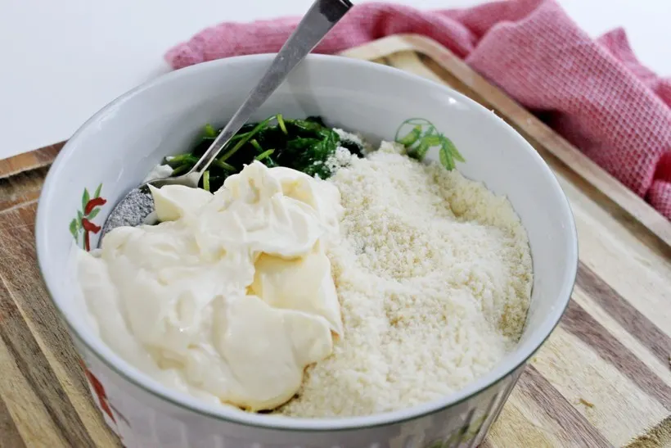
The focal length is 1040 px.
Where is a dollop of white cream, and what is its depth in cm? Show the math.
Position in the image: (222, 287)
Edges: (100, 336), (335, 242)
Apparent size = √((335 - 100)² + (336 - 242)²) = 253 px
Real size ≈ 10.5 cm
Depth = focal length · real size / apparent size = 1040 · 10.5 / 253 = 43.2 cm
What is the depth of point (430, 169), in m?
0.52
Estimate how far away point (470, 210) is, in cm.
50.6
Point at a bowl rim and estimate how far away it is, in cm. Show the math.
Position in the image: (301, 422)
Edges: (39, 262), (567, 295)
Apparent size = √((567 - 39)² + (295 - 262)²) = 529 px
Real size ≈ 19.3 cm
Depth = focal length · real size / apparent size = 1040 · 19.3 / 529 = 37.9 cm
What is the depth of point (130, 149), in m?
0.49
